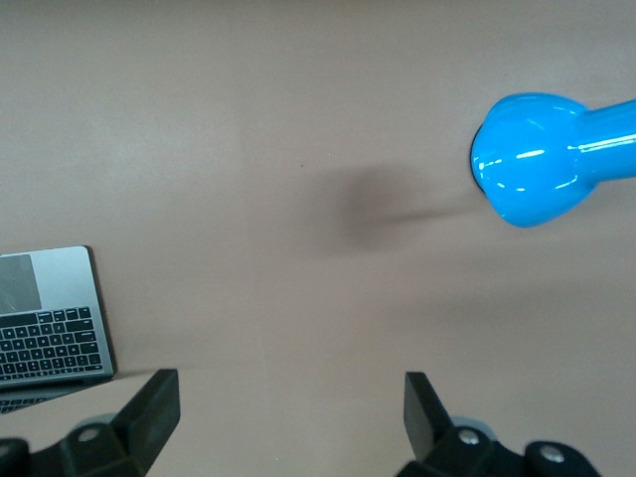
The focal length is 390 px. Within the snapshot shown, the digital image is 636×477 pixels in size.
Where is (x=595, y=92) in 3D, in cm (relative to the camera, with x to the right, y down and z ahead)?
(38.9, -20.8, 53.8)

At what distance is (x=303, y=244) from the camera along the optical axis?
56.7 centimetres

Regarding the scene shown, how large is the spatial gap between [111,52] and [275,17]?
0.764 ft

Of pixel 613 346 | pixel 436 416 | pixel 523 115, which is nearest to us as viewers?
pixel 436 416

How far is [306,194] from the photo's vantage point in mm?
556

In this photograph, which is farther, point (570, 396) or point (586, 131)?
point (570, 396)

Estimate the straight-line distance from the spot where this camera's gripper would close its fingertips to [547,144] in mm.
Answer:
246

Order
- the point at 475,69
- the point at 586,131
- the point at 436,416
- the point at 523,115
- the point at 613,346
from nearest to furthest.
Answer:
the point at 436,416 < the point at 586,131 < the point at 523,115 < the point at 475,69 < the point at 613,346

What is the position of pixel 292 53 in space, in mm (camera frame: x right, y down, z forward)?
(-38, -259, 530)

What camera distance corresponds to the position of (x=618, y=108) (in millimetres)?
258

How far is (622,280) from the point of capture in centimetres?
57.6

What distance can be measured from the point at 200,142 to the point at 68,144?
0.625 ft

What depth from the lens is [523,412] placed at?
605mm

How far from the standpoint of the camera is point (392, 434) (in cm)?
61.0

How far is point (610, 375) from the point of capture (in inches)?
23.51

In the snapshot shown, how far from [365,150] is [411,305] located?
0.24 metres

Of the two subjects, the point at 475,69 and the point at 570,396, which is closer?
the point at 475,69

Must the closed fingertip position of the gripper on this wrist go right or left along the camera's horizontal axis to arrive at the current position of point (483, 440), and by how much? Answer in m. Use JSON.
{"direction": "right", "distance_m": 0.054}

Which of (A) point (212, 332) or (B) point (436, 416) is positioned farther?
(A) point (212, 332)

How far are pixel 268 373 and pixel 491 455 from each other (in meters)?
0.53

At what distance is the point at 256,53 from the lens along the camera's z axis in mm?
529

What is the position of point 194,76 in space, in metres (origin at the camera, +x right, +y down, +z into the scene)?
(-0.176, -0.229, 0.533)

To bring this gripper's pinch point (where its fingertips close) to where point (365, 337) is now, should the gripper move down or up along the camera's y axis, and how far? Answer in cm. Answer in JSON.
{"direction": "down", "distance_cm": 8.9}

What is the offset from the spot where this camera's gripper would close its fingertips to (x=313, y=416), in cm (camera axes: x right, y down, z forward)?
(0.0, 21.9, 44.0)

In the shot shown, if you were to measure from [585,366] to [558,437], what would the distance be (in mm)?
126

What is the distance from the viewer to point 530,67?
0.53 metres

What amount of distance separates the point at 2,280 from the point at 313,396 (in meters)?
0.50
